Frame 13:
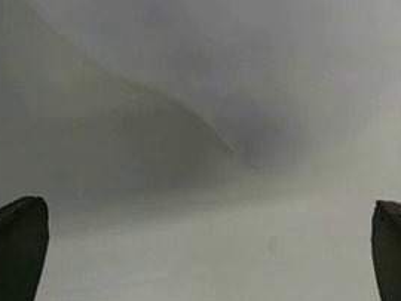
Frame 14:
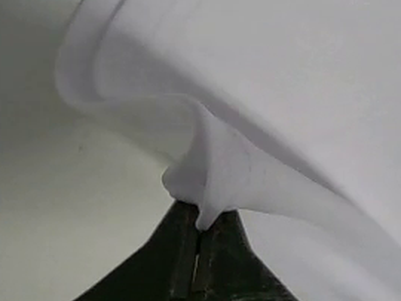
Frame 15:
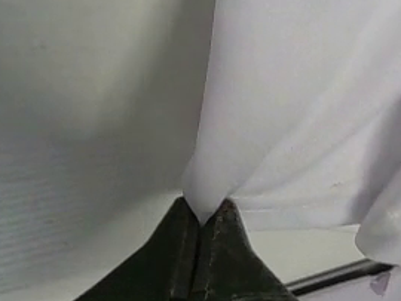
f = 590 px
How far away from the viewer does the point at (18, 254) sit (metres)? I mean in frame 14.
0.220 m
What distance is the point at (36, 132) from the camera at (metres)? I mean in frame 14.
0.190 m
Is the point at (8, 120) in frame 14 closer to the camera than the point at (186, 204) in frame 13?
Yes
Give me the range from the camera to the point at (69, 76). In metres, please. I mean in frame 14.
0.180 m
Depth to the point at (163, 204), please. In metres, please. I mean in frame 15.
0.174 m
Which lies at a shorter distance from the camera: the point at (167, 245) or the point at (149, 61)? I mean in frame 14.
The point at (167, 245)
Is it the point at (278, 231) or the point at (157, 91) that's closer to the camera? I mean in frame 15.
The point at (157, 91)
